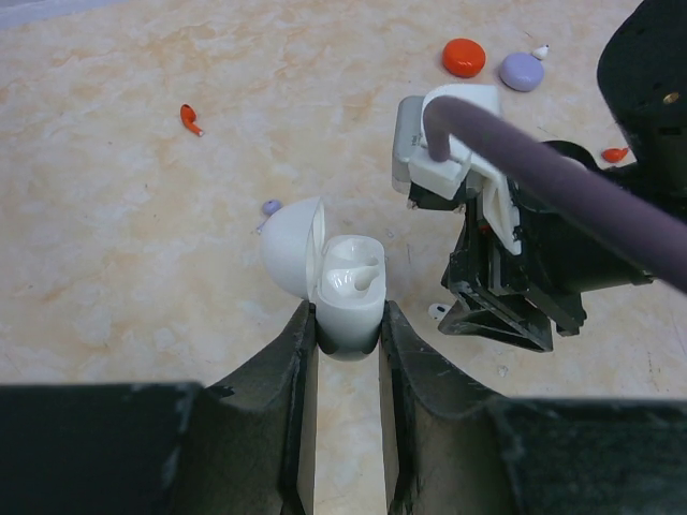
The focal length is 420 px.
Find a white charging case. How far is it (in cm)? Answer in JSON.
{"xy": [337, 274], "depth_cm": 12.6}
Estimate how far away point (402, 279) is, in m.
0.35
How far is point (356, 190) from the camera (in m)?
0.39
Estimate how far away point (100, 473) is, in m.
0.03
